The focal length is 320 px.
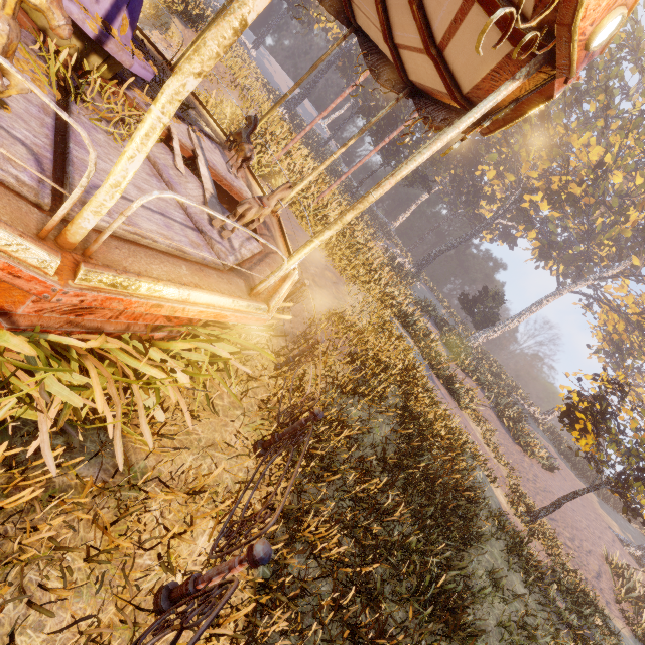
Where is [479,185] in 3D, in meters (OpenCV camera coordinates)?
(24.86, -21.66, 51.16)

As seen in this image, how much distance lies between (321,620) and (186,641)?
58.2 inches

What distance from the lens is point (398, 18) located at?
4.48 metres

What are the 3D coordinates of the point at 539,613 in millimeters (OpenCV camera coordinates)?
(4333, 5800, 6434)

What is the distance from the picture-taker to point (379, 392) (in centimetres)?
760

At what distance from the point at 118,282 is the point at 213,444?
8.54ft

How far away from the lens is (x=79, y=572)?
8.25ft

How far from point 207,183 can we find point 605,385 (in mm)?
13105

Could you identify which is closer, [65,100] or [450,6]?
[65,100]

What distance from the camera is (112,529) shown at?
2.86m

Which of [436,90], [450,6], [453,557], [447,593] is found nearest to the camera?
[450,6]

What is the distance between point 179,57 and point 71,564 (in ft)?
28.1

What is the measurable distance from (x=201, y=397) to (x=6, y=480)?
7.37 feet

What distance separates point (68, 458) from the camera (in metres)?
2.90

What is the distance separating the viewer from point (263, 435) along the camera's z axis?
5.07m

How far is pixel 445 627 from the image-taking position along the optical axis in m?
4.59

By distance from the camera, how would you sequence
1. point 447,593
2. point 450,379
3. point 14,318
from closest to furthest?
point 14,318, point 447,593, point 450,379

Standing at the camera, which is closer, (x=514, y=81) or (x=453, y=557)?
(x=514, y=81)

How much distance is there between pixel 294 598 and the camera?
3.58 meters

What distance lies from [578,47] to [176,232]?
141 inches

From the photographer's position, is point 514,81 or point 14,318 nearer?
point 14,318

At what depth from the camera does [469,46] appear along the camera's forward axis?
3.47m

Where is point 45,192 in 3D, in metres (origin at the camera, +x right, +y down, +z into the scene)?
(-1.84, -0.86, 2.14)
